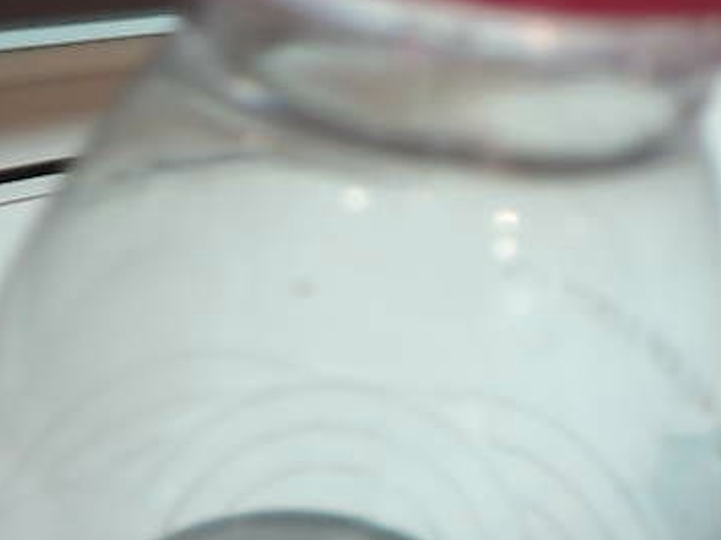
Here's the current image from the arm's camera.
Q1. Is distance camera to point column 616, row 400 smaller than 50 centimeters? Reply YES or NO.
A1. YES

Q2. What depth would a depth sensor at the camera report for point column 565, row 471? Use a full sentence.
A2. The range from the camera to point column 565, row 471 is 30.1 centimeters.

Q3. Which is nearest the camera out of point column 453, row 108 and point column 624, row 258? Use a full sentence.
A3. When point column 453, row 108 and point column 624, row 258 are compared by distance to the camera, the closer is point column 624, row 258.

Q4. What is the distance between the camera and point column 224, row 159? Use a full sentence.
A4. Relative to the camera, point column 224, row 159 sits at a depth of 43.2 centimeters.

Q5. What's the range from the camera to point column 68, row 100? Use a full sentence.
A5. Point column 68, row 100 lies at roughly 48.8 centimeters from the camera.

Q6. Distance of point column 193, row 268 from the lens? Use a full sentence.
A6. In this image, the depth of point column 193, row 268 is roughly 36.6 centimeters.

